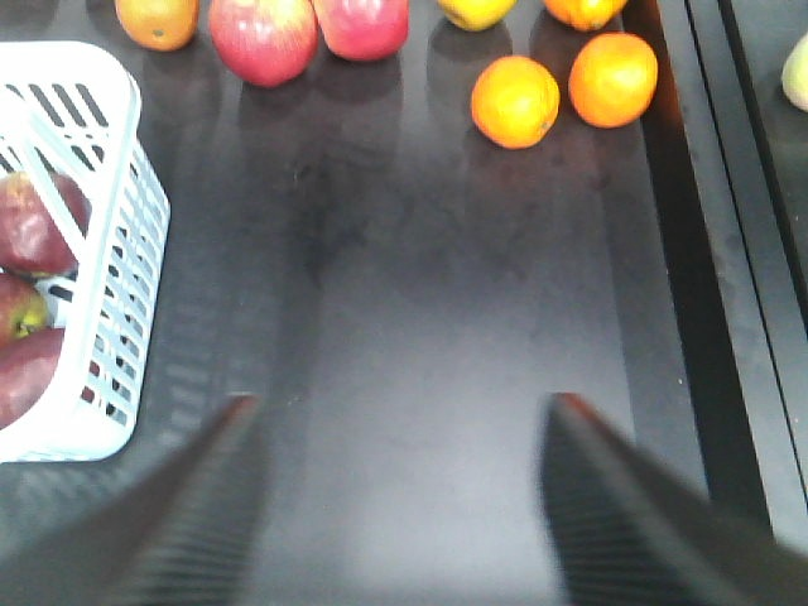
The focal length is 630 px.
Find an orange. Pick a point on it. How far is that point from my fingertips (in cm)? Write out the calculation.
Where the fingertips would meet: at (405, 440), depth ≈ 12.0 cm
Orange: at (514, 94), depth ≈ 50.9 cm
Forward = object depth - fingertip depth = 50.9 - 12.0 = 38.9 cm
Right of the fingertips ≈ 8.8 cm
Down from the fingertips ≈ -18.4 cm
Total distance = sqrt(forward^2 + right^2 + down^2) = sqrt(38.9^2 + 8.8^2 + (-18.4)^2) = 43.9 cm
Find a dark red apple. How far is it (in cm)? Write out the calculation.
Position in the image: (265, 38)
Opposite edges: (213, 43), (316, 43)
Apparent size = 316 - 213 = 103 px
Physical size ≈ 8.8 cm
Depth = focal length * physical size / apparent size = 630 * 8.8 / 103 = 53.8 cm
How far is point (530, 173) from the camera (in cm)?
55.0
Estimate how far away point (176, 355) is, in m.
0.483
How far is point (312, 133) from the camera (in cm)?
57.0
